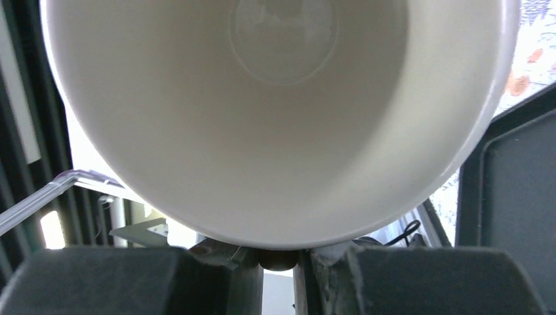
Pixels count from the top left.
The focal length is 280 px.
| the point at (411, 240) rearward offset from the point at (542, 71) (cm) | 19.3 |
| measured distance the point at (83, 229) to the point at (542, 71) (cm) | 335.3 |
| measured distance the point at (27, 163) to the point at (411, 240) (cm) | 243.6 |
| the point at (83, 229) camera distance (cm) | 272.2 |
| the point at (456, 294) to the point at (540, 198) dist (cm) | 38.5 |
| closest to lens, the point at (456, 294) or the point at (522, 153) | point at (456, 294) |
